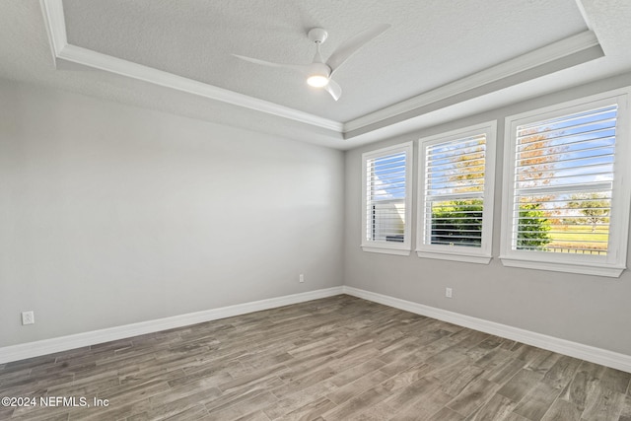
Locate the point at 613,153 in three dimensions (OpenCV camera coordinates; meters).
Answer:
(2.66, -0.51, 2.52)

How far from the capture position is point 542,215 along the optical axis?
115 inches

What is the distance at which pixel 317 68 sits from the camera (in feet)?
7.10

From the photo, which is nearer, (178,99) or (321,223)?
(178,99)

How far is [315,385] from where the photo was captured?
2.27 m

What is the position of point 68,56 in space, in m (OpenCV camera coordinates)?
(-2.14, -1.34, 2.45)

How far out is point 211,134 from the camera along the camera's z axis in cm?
376

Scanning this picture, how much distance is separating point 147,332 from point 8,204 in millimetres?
1848

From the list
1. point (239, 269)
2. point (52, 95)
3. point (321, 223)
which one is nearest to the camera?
point (52, 95)

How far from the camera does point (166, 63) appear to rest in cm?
272

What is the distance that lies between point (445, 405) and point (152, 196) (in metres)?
3.53

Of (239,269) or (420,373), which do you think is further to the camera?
(239,269)

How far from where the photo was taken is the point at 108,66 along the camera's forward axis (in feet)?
8.61

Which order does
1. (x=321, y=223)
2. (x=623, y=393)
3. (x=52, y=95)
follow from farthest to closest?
1. (x=321, y=223)
2. (x=52, y=95)
3. (x=623, y=393)

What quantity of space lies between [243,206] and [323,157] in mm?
1718

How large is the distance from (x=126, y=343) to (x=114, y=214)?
140 centimetres

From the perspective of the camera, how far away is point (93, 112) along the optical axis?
9.87ft

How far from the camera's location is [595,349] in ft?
8.54

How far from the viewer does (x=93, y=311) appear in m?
2.99

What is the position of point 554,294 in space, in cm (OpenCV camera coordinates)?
(242, 85, 285)

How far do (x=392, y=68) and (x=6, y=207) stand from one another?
3912mm

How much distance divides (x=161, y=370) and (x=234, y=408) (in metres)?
0.93

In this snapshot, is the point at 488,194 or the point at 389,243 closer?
the point at 488,194
